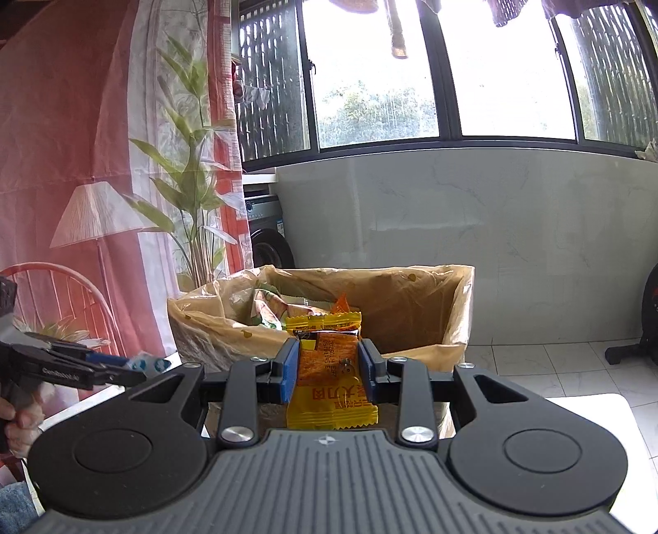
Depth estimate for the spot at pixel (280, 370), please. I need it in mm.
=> 98 millimetres.
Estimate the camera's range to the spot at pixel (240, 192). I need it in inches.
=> 35.4 inches.
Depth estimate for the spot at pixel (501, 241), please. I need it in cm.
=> 126.0 centimetres.
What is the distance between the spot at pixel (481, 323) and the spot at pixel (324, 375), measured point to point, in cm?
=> 150.3 centimetres.
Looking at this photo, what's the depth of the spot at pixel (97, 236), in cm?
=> 51.6 centimetres.
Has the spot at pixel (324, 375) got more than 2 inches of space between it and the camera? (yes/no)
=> Yes.
